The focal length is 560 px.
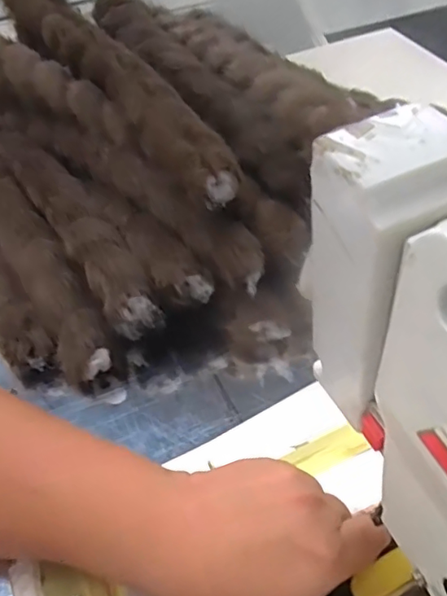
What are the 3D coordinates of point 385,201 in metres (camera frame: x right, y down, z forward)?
(0.048, -0.028, 0.163)

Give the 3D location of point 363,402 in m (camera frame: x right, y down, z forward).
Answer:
(0.059, 0.044, 0.228)

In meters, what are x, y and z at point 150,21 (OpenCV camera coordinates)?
(-0.071, -0.275, 0.599)

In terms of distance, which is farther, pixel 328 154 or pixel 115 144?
pixel 115 144

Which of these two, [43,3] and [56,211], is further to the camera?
[43,3]

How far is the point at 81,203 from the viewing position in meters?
0.482

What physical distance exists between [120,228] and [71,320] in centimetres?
8.7

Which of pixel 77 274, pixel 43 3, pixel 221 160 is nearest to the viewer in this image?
pixel 221 160

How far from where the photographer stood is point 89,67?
54.3cm

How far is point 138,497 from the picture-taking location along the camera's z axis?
29.5cm

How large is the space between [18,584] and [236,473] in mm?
155

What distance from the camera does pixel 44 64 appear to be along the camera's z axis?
1.845ft

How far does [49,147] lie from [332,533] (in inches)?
16.87

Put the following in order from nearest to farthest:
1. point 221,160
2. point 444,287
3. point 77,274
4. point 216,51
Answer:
point 444,287
point 221,160
point 77,274
point 216,51

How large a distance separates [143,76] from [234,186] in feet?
0.461

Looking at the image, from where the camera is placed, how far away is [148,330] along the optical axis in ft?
1.427

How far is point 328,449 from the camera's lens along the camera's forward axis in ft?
1.218

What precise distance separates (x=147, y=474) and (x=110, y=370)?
0.155 meters

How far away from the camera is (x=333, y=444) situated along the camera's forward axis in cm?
37.2

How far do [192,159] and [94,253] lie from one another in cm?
10.6

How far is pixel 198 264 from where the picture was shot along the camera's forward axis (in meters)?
0.440

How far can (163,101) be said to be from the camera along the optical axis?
483 millimetres

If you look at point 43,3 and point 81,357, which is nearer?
point 81,357
